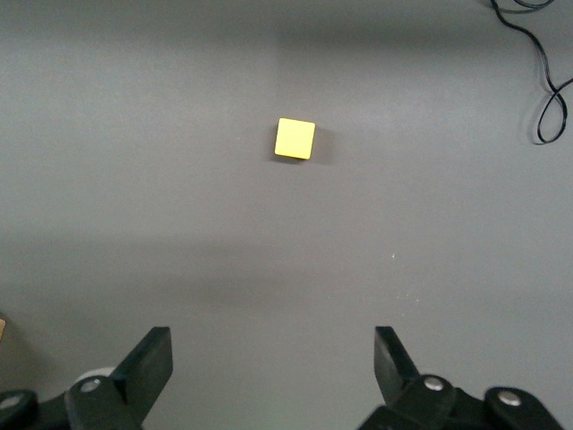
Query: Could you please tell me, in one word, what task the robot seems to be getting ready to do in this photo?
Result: Grasping
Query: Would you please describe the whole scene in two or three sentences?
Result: A small yellow block sits on a plain grey surface, with a black cable curling at the upper right. Two black gripper fingers reach in from the bottom of the view. A bit of a tan object shows at the left edge, and part of something white is visible behind the left finger.
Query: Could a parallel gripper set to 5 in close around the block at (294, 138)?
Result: Yes.
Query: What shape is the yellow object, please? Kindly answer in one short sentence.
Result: The yellow object looks like a cube.
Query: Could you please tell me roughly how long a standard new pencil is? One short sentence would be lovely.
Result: A standard new pencil is about 19 centimetres long.
